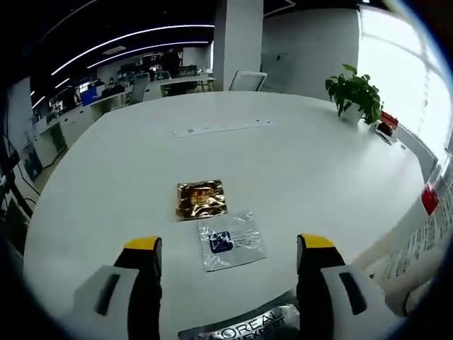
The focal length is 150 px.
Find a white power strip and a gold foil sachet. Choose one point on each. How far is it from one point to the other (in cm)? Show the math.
White power strip: at (260, 122), depth ≈ 42.3 cm
Gold foil sachet: at (200, 198), depth ≈ 19.3 cm
Difference across the image ≈ 22.0 cm
Depth difference = 42.3 - 19.3 = 23.0 cm
Distance = sqrt(difference across the image^2 + depth difference^2) = sqrt(22.0^2 + 23.0^2) = 31.8 cm
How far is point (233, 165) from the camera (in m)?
0.254
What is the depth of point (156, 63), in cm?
339.6
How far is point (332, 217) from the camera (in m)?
0.167
